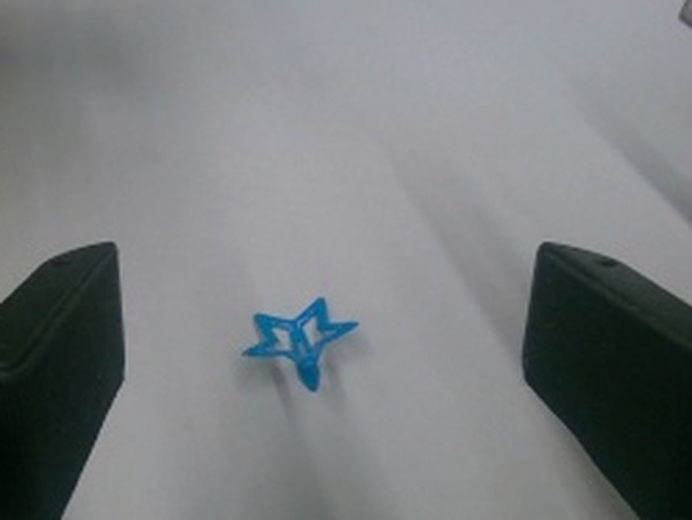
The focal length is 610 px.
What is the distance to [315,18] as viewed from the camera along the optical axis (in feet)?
0.874

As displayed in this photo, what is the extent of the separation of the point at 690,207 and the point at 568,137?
0.143 ft

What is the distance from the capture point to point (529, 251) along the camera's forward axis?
19.3 centimetres

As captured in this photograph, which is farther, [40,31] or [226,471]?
[40,31]

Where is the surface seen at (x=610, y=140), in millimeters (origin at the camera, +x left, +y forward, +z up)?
(-90, 221, 41)

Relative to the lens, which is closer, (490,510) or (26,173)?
(490,510)

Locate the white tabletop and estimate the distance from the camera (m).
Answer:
(229, 76), 0.243 m

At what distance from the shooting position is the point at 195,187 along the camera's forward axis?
0.207 m

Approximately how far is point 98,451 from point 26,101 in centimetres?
15.9

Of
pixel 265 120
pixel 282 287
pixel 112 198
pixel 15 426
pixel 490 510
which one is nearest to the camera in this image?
pixel 15 426

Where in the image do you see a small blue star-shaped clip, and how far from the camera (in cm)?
[298, 340], 17.2 cm

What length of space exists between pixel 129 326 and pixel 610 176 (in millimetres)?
161

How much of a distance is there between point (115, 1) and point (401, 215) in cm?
18.8

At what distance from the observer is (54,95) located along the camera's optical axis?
0.236 meters

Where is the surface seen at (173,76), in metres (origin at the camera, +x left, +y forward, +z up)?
(0.072, 0.244, 0.077)

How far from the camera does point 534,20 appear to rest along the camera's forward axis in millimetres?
263

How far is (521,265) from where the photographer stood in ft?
0.622

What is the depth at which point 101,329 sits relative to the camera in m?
0.084

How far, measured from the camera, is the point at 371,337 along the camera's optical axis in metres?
0.174
